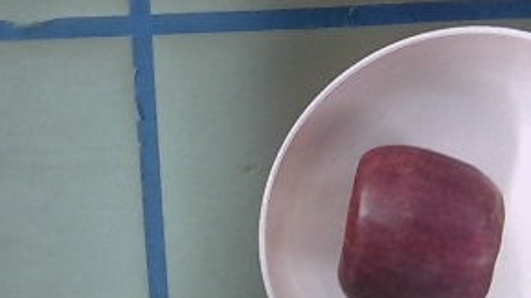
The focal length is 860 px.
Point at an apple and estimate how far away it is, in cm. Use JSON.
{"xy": [425, 217], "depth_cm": 35.6}
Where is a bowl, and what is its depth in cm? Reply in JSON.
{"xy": [511, 102], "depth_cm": 41.3}
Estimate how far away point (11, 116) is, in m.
0.42
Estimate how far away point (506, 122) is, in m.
0.42
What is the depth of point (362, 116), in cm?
41.3
